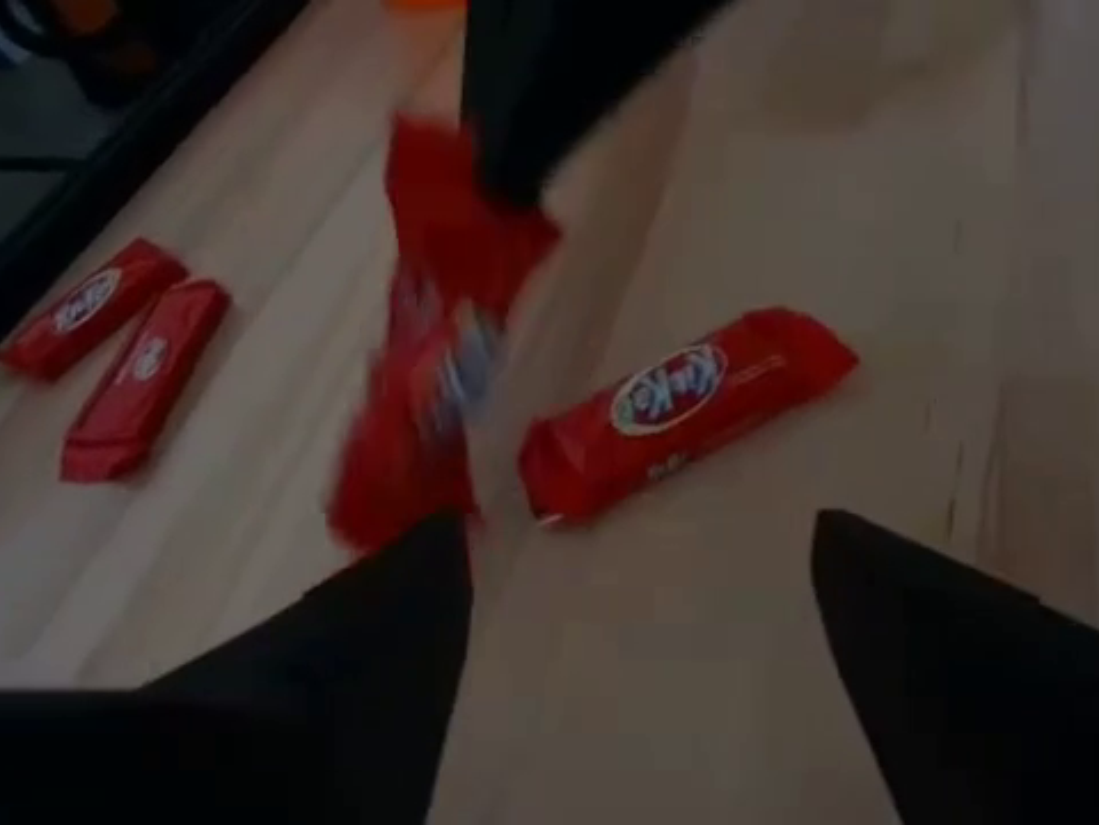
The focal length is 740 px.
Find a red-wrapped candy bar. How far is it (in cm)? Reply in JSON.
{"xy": [140, 273], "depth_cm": 30.5}
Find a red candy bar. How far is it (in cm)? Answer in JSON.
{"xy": [772, 363], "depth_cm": 20.0}
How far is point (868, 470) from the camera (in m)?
0.185
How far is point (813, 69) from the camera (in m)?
0.284
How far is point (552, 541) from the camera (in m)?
0.196
